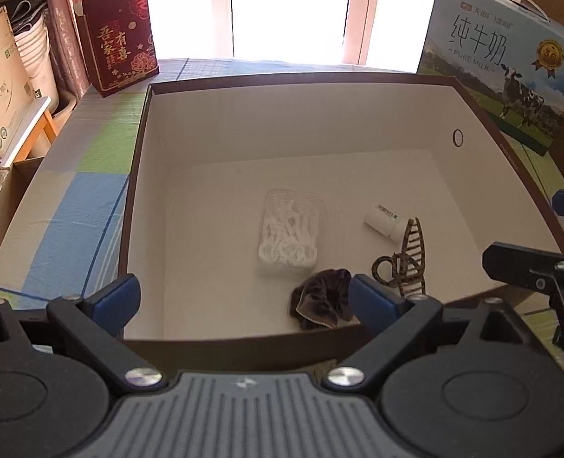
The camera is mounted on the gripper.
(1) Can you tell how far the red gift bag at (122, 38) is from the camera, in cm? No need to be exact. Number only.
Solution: 40
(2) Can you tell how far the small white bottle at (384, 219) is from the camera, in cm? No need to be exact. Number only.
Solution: 33
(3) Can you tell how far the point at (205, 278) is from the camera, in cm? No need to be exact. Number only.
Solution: 31
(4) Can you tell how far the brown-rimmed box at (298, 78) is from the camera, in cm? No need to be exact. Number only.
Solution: 32
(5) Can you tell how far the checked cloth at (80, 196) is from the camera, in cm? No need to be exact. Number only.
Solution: 35
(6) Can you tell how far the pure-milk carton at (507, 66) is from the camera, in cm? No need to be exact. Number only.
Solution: 40
